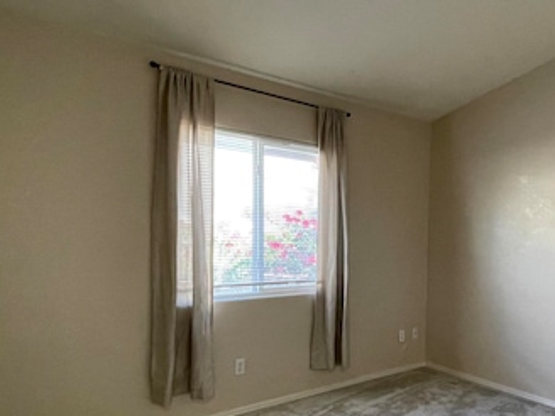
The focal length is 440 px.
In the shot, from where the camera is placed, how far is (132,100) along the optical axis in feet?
10.2

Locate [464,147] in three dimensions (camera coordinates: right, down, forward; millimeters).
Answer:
(1805, -572, 4021)

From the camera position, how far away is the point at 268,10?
2.82m

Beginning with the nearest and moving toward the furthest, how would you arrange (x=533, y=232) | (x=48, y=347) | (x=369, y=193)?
1. (x=48, y=347)
2. (x=533, y=232)
3. (x=369, y=193)

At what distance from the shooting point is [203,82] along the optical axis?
10.7 feet

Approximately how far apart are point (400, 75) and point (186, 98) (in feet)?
5.30

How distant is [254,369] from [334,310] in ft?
2.59

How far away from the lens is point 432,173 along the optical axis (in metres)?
4.35

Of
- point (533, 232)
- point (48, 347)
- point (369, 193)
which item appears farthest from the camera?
point (369, 193)

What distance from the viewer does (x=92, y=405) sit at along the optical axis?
9.44 ft

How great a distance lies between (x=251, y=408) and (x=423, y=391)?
1467mm

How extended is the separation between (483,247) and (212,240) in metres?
2.36

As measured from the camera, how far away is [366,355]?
3.92 metres

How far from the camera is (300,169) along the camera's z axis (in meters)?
3.70

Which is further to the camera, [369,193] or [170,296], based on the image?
[369,193]

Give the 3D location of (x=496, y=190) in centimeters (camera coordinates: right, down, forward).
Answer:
(197, -16, 366)

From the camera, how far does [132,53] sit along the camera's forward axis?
3.15 m

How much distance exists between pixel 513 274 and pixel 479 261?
372 mm

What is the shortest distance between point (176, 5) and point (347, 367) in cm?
295

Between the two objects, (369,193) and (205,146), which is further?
(369,193)

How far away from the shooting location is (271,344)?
3470mm

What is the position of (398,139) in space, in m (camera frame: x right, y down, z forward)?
(1.20, -0.65, 4.20)

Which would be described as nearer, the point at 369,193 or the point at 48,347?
the point at 48,347
